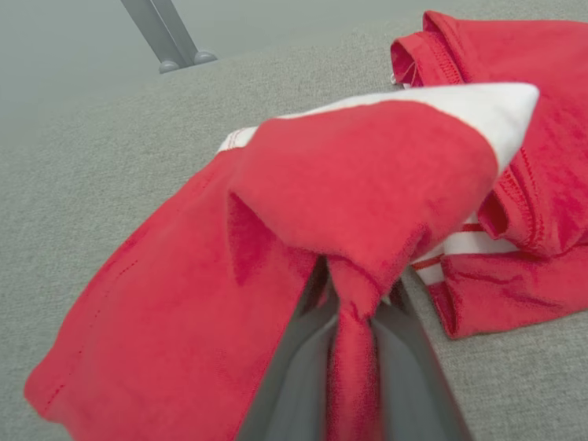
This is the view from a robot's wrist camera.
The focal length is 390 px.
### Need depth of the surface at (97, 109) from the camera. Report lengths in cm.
38.4 cm

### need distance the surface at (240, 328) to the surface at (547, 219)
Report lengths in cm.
12.6 cm

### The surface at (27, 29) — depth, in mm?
678 mm

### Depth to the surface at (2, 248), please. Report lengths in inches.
11.1 in

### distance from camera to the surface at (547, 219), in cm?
14.6 cm

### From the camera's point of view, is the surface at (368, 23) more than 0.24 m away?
yes

